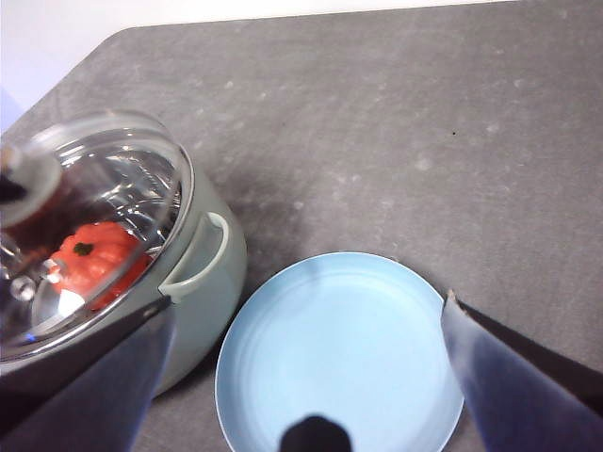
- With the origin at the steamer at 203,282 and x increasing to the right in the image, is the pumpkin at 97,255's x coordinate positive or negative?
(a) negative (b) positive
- a
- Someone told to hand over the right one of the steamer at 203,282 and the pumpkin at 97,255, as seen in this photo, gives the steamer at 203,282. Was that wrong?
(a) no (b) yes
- a
